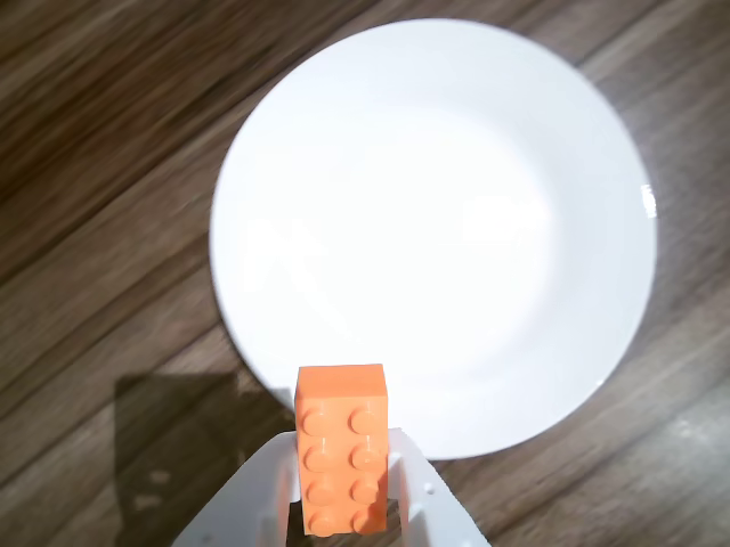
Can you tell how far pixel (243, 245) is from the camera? Roughly 17.2 cm.
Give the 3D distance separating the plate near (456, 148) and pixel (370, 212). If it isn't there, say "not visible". Roughly 4.9 cm.
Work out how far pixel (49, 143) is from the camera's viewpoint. Roughly 21.5 cm.
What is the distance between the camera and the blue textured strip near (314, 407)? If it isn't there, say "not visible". not visible
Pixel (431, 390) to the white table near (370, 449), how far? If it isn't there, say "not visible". not visible
